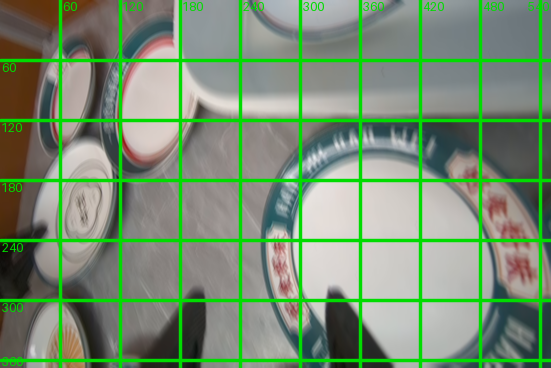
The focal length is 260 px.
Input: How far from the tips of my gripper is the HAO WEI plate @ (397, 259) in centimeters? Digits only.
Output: 13.3
